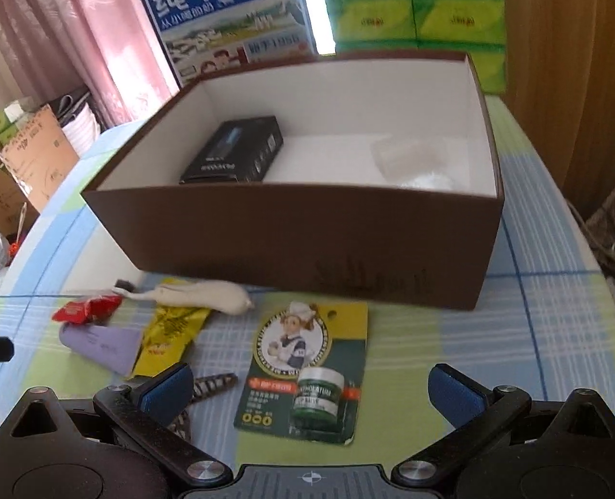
Can you tell me which is farther away, the brown box seen at (303,246) or the white toothbrush seen at (197,295)? white toothbrush
Estimate the distance from the camera to the spot at (273,413). In centimeters, please. Leave out the unit. 23.8
Answer this for the image: the blue milk carton seen at (226,10) closer to the camera than the purple pouch seen at (103,344)? no
How far does the spot at (111,187) lie from the point of view of this shot in centimeters? Leave out the unit. 31.7
The black carton seen at (233,152) closer than 30 centimetres to the lens? no
